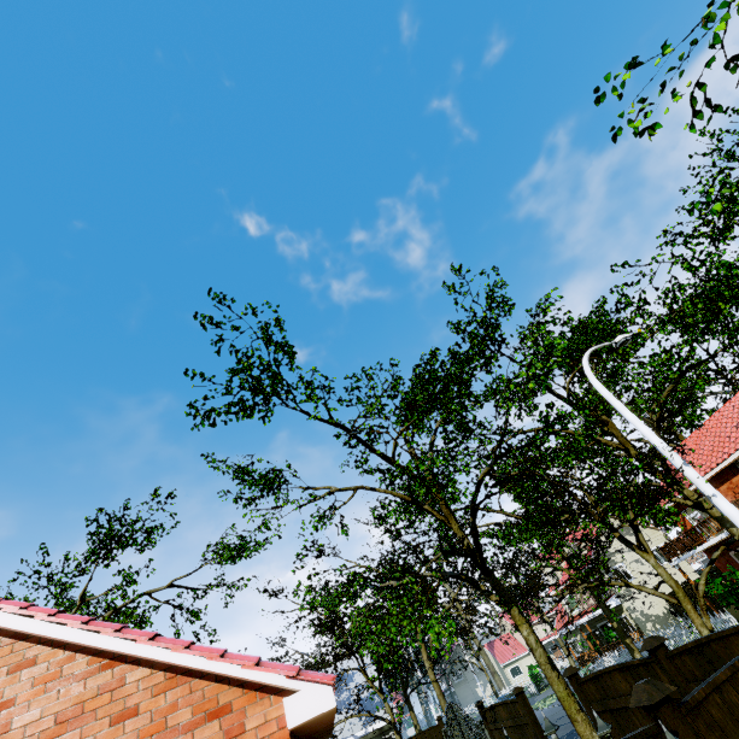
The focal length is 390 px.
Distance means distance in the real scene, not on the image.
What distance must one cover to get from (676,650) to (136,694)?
7563mm

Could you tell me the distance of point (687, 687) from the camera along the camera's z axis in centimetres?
565

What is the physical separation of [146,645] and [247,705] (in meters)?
1.54

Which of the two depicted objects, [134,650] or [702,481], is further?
[702,481]

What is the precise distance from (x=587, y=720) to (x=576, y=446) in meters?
8.43

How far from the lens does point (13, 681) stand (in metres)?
4.86

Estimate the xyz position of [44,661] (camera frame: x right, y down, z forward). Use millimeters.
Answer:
(-4348, 3906, 5032)

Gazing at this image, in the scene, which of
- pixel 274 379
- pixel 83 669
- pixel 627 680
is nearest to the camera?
pixel 83 669

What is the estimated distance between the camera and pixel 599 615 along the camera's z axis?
3308cm

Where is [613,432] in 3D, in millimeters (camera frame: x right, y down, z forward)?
(11878, 3113, 18982)

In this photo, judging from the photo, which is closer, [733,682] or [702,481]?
[733,682]

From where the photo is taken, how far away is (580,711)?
39.7 ft

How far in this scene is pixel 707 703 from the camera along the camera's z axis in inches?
126

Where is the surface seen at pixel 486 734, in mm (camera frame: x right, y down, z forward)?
(3845, 12076, 12615)

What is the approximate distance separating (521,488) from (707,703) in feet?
46.4

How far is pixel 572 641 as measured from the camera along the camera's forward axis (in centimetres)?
3859

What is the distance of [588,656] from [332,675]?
3937 cm

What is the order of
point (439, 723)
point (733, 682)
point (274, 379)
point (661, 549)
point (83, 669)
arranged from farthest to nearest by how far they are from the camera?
point (661, 549), point (439, 723), point (274, 379), point (83, 669), point (733, 682)

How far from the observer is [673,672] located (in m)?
5.77

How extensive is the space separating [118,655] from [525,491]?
14893 millimetres

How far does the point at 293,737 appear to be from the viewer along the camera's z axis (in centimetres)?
527

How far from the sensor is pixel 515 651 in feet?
203

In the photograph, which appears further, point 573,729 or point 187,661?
point 573,729
